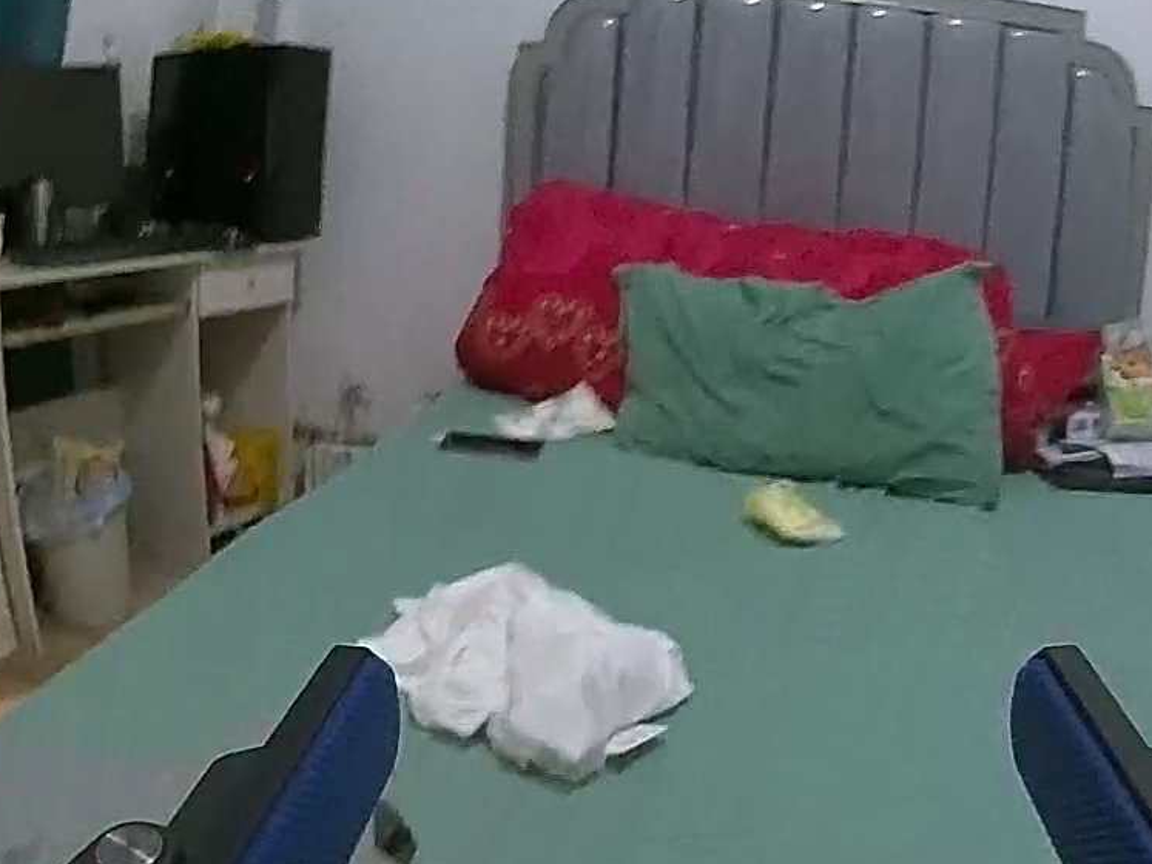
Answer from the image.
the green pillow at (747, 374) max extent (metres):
0.6
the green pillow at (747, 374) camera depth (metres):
1.4
